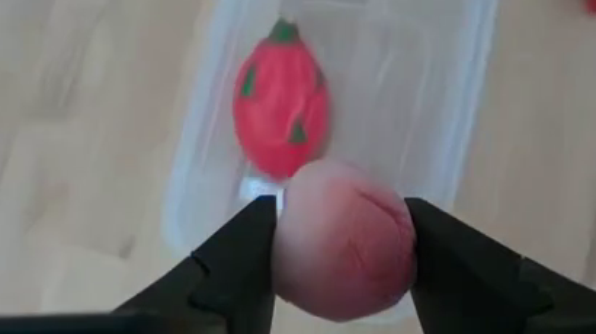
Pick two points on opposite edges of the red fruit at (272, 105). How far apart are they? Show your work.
Physical size ≈ 4.8 cm
Edge pixels: (235, 126), (324, 77)
Apparent size = sqrt((324 - 235)^2 + (126 - 77)^2) = 102 px
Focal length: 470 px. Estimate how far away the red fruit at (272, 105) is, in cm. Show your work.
Depth = focal length * physical size / apparent size = 470 * 4.8 / 102 = 22.1 cm
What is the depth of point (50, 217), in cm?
27.3
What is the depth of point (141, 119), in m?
0.27
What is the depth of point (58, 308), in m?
0.27
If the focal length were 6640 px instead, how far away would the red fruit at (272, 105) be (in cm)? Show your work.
Depth = focal length * physical size / apparent size = 6640 * 4.8 / 102 = 312.5 cm
